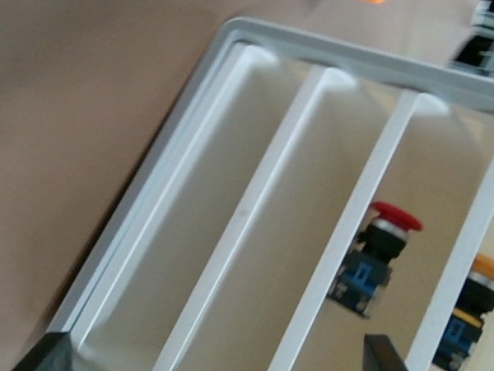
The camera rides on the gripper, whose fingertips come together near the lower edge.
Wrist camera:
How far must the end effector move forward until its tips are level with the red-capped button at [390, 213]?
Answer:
17.3 centimetres
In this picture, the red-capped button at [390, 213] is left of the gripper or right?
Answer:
right
